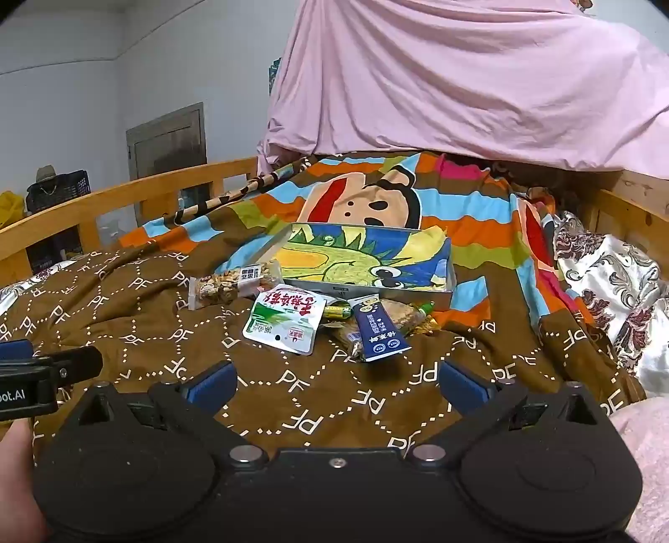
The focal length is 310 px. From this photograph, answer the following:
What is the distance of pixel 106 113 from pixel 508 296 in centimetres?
282.7

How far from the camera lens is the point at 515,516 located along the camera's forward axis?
0.110 feet

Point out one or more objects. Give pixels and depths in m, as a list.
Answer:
- tin box (364, 258): 0.617 m

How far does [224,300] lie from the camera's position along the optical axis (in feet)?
1.499

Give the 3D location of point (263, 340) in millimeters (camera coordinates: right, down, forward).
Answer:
(-93, 66, 385)

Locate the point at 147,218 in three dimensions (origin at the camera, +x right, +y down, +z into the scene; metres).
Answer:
(-0.483, -0.177, 0.678)

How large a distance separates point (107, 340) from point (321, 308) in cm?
29.7

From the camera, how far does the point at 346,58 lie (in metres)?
0.938

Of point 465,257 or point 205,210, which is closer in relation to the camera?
point 465,257

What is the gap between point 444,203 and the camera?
0.697 metres

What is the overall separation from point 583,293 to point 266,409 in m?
0.457

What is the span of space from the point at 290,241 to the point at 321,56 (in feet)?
2.820

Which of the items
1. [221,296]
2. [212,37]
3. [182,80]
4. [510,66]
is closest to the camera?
[221,296]

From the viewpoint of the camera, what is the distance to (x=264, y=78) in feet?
4.050

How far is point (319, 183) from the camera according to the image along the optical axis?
0.814 meters

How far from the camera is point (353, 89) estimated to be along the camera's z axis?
3.128ft

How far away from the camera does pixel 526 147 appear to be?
64.8 centimetres

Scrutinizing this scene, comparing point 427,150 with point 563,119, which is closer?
point 563,119
